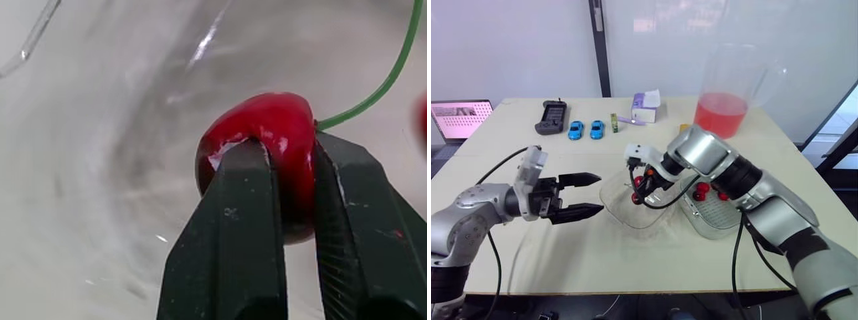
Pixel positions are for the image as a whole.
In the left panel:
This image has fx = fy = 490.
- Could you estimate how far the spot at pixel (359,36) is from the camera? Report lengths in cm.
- 16.3 centimeters
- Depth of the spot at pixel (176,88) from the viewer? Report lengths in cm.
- 18.4 centimeters
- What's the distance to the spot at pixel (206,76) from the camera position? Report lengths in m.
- 0.181 meters
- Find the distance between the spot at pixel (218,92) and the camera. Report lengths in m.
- 0.180 meters
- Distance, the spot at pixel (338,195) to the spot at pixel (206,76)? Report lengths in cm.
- 11.6 centimeters
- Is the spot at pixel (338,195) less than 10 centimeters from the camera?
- Yep
